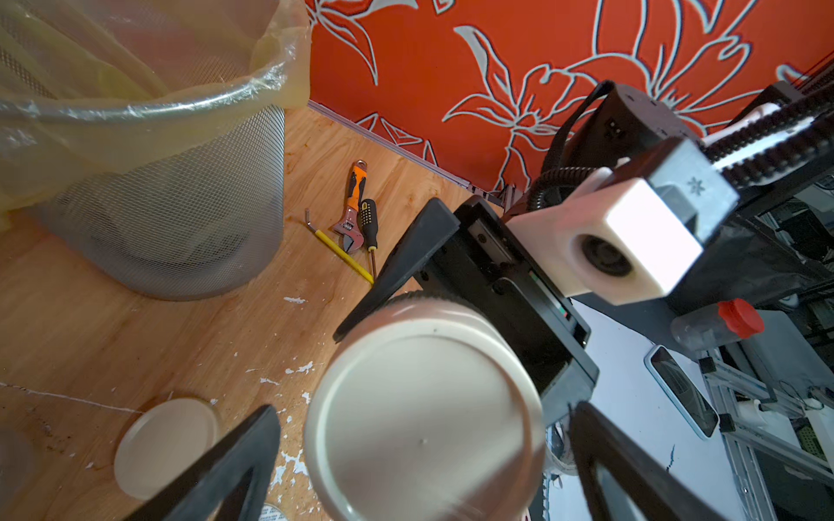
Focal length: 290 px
Relative to the loose cream lid near [166, 446], the gripper is on the right.
Moving the loose cream lid near [166, 446] over to the screwdriver near [369, 226] requires a horizontal shift in the frame to the right.
Pushing the screwdriver near [369, 226] to the loose cream lid near [166, 446] moves it, in depth from the camera, closer
The way the loose cream lid near [166, 446] must go, vertically in the frame, to land at the screwdriver near [369, 226] is up.
